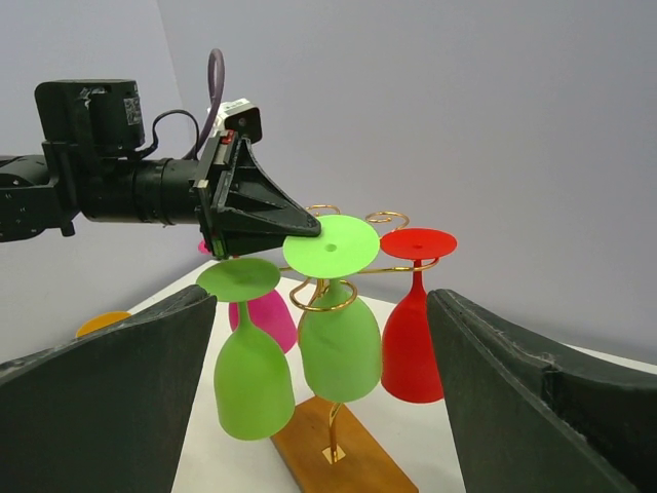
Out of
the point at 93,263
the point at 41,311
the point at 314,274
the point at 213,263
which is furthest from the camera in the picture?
the point at 213,263

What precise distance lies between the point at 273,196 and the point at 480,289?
2.036ft

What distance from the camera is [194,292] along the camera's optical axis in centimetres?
13.3

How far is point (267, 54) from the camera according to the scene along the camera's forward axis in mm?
842

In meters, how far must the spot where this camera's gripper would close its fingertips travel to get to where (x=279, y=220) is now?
0.18

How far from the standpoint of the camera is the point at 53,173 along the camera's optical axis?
0.32 meters

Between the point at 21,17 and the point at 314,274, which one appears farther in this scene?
the point at 21,17

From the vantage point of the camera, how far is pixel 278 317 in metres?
0.51

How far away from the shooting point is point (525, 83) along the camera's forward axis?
2.063 ft

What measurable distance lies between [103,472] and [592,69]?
2.379 ft

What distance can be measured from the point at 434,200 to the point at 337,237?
527 mm

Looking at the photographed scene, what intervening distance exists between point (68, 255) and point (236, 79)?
0.53 meters

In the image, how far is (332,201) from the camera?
92.3 cm

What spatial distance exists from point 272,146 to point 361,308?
2.167 feet

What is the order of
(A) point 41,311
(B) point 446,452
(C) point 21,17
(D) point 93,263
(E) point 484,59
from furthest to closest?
(D) point 93,263
(A) point 41,311
(C) point 21,17
(E) point 484,59
(B) point 446,452

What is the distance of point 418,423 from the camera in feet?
2.00

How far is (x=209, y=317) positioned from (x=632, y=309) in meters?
0.80

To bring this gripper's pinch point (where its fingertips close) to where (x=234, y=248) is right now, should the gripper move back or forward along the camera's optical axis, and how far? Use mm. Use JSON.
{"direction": "forward", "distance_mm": 190}

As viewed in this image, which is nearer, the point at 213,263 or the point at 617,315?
the point at 617,315

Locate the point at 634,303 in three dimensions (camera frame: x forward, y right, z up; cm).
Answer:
(68.5, 53.1, -10.3)

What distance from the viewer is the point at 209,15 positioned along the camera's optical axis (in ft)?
2.86

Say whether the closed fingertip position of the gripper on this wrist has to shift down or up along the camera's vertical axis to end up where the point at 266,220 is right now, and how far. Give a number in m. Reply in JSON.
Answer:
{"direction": "up", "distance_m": 0.037}

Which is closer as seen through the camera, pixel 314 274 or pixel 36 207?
pixel 314 274

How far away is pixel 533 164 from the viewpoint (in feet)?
2.21

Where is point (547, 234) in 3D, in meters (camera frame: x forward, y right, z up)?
(0.711, 0.394, 0.016)

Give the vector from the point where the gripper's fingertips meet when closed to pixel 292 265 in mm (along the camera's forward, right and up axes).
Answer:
(145, -22, 3)

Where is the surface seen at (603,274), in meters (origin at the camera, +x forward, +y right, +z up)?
(0.692, 0.481, -0.054)
